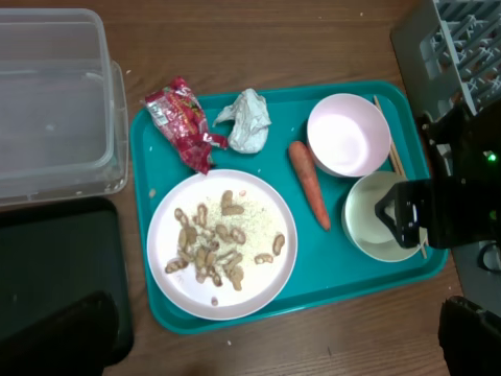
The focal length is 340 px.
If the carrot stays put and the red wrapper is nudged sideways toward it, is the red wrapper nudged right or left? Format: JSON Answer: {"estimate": "right"}
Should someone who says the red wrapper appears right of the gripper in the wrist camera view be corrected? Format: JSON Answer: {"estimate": "yes"}
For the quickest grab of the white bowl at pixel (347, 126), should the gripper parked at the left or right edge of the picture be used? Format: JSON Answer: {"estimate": "right"}
